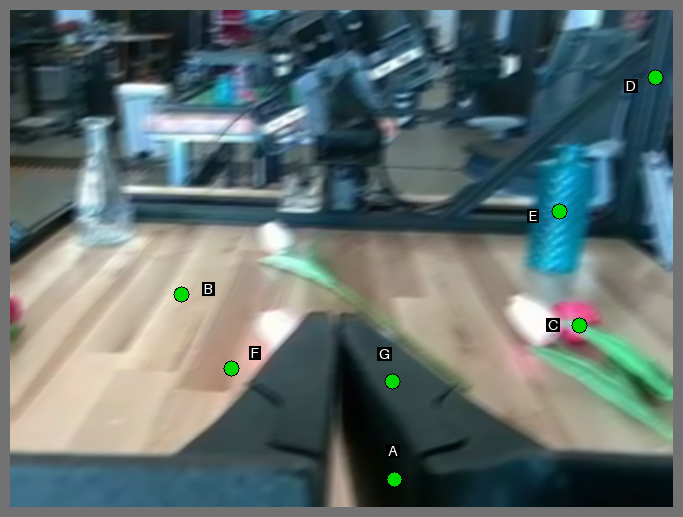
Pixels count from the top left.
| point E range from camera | 25.0 inches |
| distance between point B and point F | 5.6 inches |
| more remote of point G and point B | point B |
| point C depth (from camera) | 19.0 inches |
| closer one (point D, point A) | point A |
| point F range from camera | 17.2 inches |
